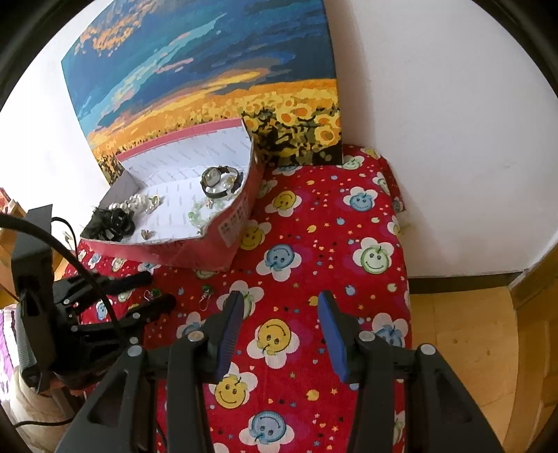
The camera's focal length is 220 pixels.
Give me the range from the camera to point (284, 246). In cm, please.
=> 20.2 cm
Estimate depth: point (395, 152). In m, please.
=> 0.280 m
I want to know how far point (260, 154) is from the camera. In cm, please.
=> 26.1 cm
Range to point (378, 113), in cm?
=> 24.0 cm
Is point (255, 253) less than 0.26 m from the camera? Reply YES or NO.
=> YES
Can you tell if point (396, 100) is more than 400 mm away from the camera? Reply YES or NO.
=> NO
